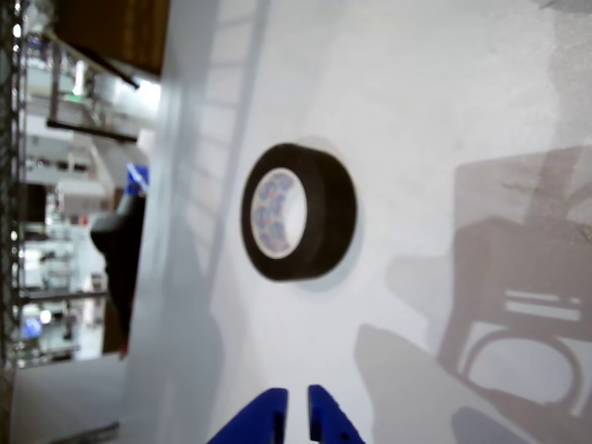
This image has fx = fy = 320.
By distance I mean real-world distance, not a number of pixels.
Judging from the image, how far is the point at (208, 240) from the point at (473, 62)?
about 221 millimeters
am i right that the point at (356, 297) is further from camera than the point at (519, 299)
yep
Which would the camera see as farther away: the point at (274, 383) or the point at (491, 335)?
the point at (274, 383)
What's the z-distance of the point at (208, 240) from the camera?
about 269 millimeters
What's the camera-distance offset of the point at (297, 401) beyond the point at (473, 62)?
about 71 millimeters
